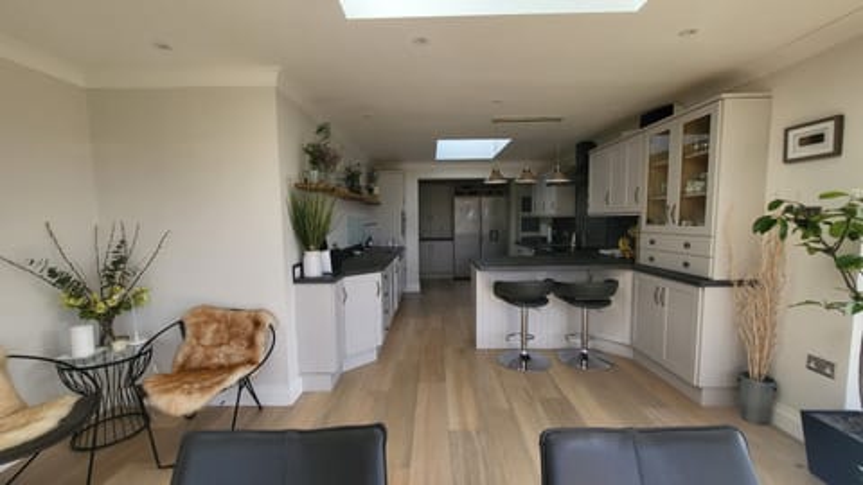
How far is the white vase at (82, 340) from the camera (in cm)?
222.5
